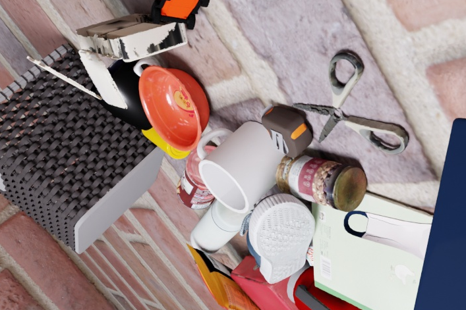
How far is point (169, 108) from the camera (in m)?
0.848
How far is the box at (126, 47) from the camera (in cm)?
77.3
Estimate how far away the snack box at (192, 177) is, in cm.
98.6
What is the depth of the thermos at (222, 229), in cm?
108.1
